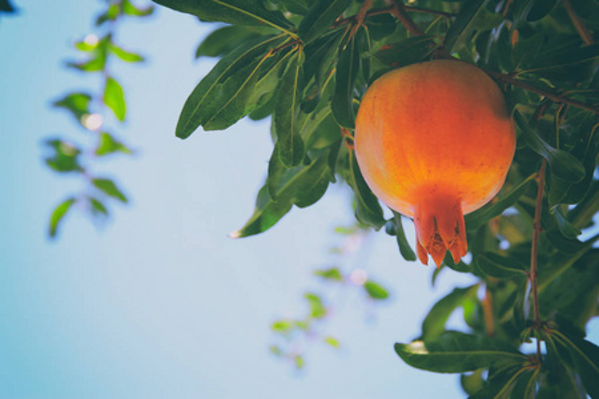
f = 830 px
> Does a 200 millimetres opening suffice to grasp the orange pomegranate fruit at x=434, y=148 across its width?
Yes
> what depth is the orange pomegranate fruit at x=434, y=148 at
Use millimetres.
340 millimetres
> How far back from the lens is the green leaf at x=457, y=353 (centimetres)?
44.5 centimetres
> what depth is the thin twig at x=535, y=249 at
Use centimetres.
43.7 centimetres
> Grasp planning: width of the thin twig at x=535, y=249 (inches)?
0.1 inches
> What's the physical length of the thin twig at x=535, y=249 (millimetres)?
104 millimetres
